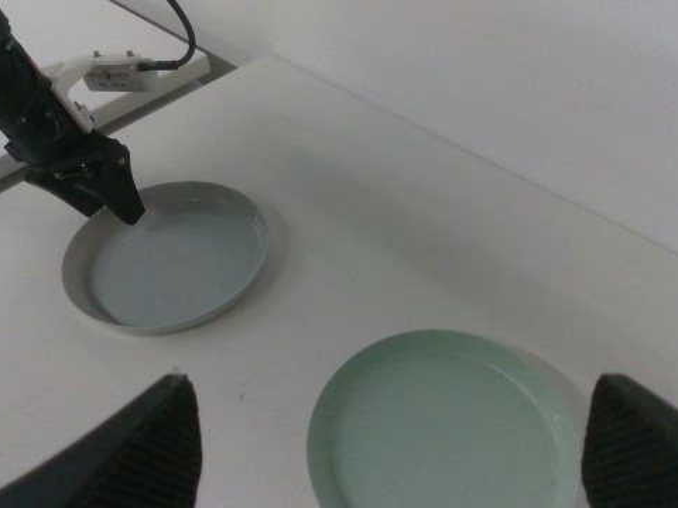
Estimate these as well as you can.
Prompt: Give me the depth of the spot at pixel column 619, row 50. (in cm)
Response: 50.8 centimeters.

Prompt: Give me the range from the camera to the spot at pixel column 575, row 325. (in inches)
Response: 21.2 inches.

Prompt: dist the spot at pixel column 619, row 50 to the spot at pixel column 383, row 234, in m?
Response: 0.259 meters.

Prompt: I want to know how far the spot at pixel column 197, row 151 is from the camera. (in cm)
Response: 72.4 centimeters.

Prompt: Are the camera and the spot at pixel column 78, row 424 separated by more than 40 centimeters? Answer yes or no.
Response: Yes.

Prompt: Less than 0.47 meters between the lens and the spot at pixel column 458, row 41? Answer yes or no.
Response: No.

